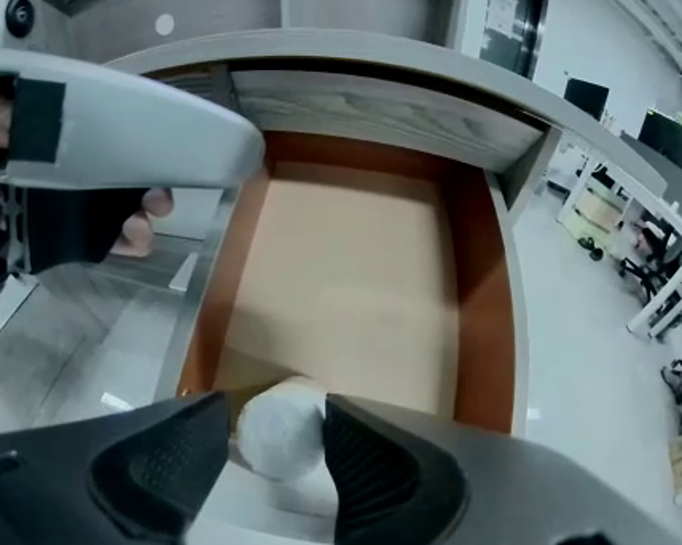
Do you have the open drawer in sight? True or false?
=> True.
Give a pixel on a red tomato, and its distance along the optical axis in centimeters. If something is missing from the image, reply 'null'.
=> null
